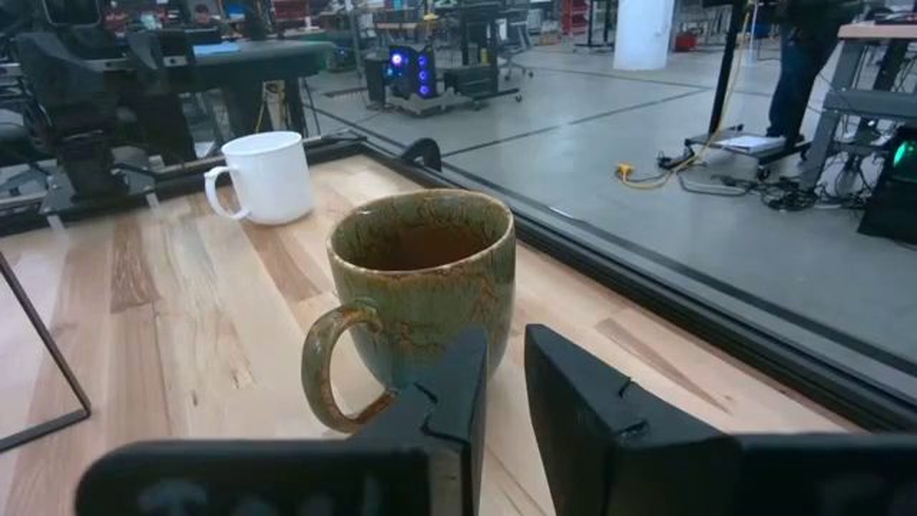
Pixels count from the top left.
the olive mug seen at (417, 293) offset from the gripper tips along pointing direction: 3.9in
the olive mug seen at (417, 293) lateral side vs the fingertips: left
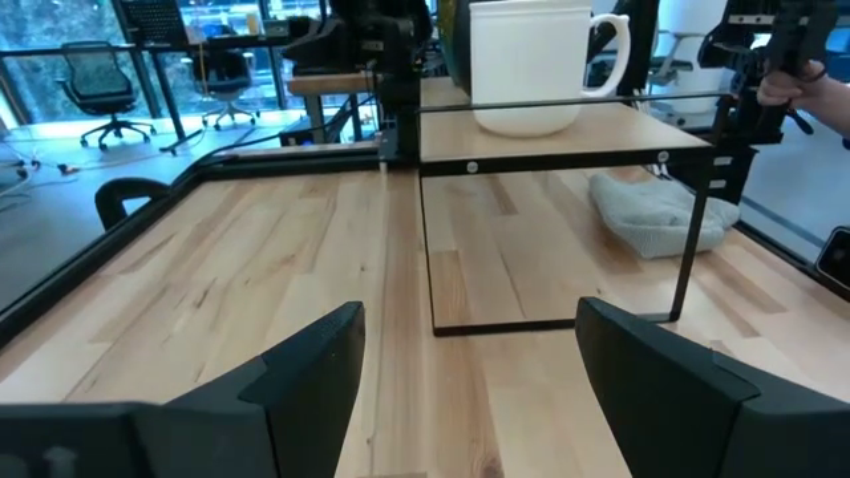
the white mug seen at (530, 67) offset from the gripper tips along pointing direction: 9.2in
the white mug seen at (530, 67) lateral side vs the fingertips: right
